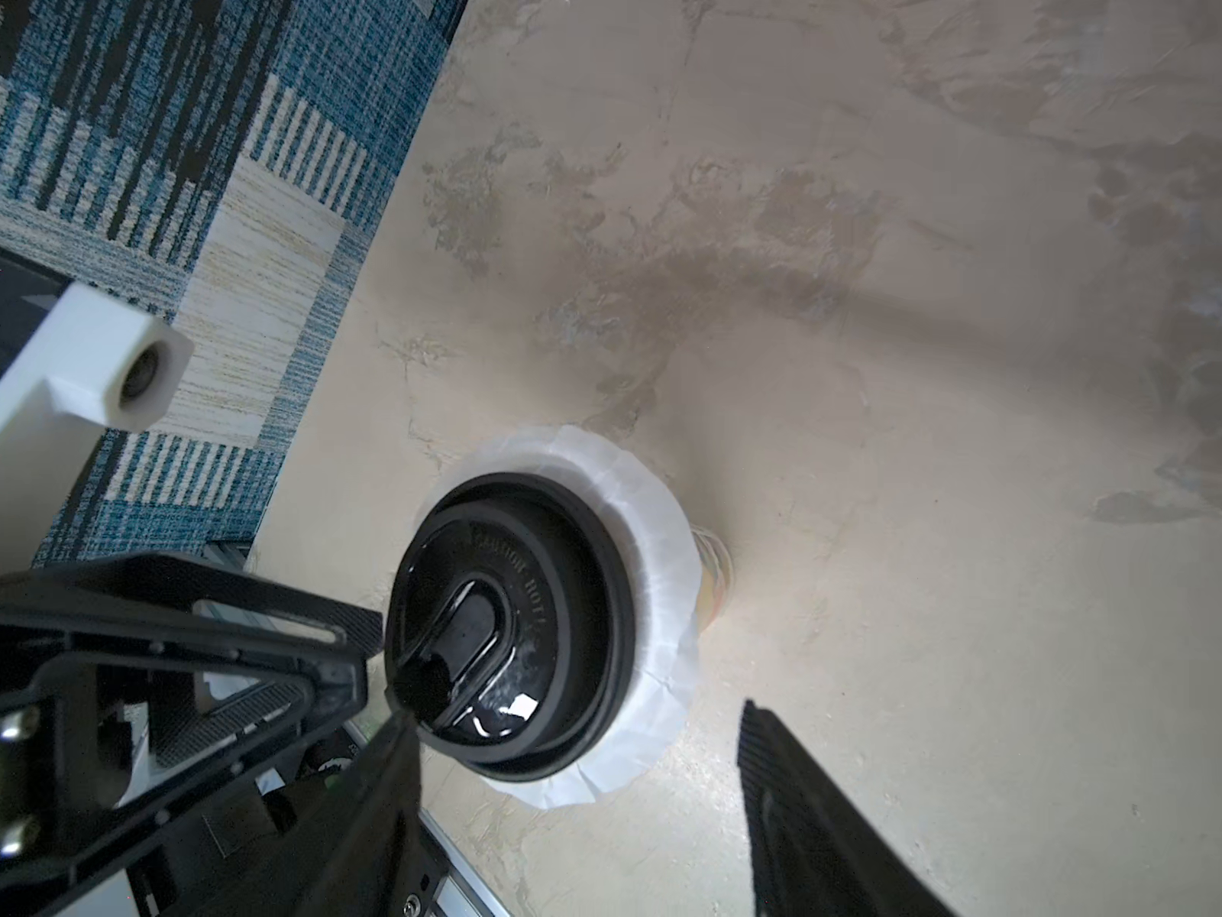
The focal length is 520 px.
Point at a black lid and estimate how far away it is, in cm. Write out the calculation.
Position in the image: (486, 603)
Edges: (387, 623), (633, 631)
Size in the image = sqrt((633 - 387)^2 + (631 - 623)^2) = 246 px
Actual size: about 7.9 cm
Depth = focal length * actual size / size in the image = 520 * 7.9 / 246 = 16.7 cm
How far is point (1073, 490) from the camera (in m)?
0.241
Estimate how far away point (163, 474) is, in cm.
51.4
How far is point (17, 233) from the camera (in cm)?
37.4
